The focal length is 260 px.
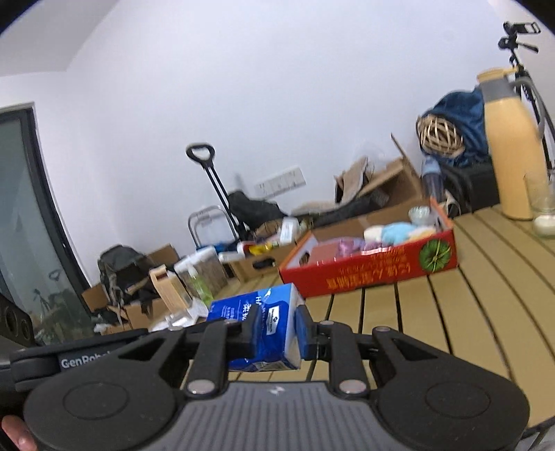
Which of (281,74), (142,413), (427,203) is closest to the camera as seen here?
(142,413)

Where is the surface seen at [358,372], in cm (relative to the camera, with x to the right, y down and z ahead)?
(2.1, 3.3, 6.2)

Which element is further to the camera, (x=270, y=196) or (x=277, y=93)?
(x=270, y=196)

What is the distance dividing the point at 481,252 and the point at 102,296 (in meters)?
2.020

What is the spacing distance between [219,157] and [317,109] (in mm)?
568

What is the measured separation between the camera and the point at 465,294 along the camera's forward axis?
0.946 feet

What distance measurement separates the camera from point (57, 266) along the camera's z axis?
4.578 feet

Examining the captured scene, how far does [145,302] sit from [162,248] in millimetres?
710

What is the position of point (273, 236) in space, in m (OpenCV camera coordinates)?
(-0.014, -0.045, 0.796)

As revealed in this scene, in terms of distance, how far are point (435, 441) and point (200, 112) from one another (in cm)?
147.2

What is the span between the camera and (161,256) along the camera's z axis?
1.615m

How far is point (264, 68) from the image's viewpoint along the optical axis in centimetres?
101.4

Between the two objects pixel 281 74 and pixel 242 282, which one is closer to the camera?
pixel 242 282

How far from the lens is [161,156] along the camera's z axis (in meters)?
1.371

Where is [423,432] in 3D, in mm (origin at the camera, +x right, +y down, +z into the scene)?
(28, 36, 35)

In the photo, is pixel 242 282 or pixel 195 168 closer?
pixel 242 282

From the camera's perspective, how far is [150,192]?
149.6cm

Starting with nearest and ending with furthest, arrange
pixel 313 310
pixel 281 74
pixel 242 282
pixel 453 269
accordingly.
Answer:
1. pixel 453 269
2. pixel 313 310
3. pixel 242 282
4. pixel 281 74

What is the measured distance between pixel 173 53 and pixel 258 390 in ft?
5.510

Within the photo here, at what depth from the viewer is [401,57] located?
800 millimetres

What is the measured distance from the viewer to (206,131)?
123.5cm

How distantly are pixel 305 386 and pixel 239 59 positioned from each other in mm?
1399

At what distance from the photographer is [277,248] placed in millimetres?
678
